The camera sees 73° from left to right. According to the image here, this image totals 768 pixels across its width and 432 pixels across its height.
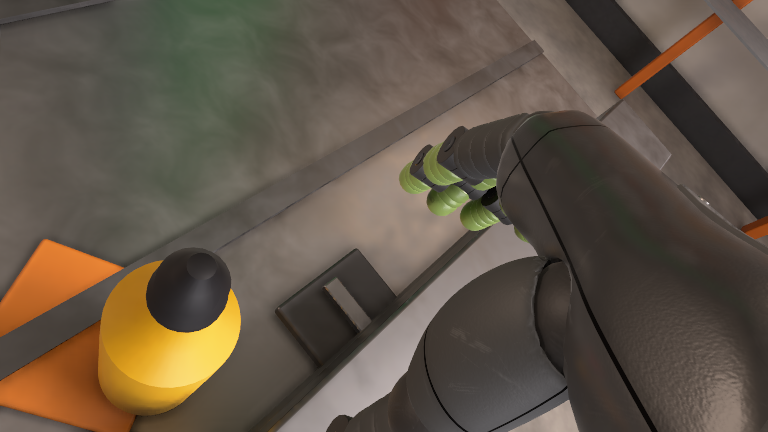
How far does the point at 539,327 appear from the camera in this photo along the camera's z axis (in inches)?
3.73

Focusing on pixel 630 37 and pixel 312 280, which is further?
pixel 630 37

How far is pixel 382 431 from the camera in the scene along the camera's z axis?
0.127 metres

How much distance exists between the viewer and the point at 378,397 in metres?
0.343

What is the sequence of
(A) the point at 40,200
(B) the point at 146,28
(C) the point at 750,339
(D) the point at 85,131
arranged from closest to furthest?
(C) the point at 750,339 < (A) the point at 40,200 < (D) the point at 85,131 < (B) the point at 146,28

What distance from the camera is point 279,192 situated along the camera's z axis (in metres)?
0.474

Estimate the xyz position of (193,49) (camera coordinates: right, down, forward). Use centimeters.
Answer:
(-18.9, -16.5, 51.1)

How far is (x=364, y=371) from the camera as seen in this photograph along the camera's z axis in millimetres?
347

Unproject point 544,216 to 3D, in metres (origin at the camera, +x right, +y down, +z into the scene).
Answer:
(0.033, 0.000, 0.107)

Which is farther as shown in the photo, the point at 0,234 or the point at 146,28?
the point at 146,28

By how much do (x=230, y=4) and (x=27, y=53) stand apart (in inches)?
8.13

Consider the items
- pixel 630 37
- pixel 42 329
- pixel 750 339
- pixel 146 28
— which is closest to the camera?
pixel 750 339

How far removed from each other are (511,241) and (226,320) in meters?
0.278

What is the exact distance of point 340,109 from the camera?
0.566m

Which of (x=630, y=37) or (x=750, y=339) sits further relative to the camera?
(x=630, y=37)

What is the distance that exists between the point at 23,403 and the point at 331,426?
279mm

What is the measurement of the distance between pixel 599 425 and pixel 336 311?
376 mm

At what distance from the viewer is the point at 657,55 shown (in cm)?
284.2

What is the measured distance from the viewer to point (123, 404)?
32.6cm

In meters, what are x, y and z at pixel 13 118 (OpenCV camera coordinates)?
(-0.290, -0.076, 0.403)

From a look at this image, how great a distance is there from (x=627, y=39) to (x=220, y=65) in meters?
2.957

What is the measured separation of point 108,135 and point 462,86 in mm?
423

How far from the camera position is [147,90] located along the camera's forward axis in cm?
46.7
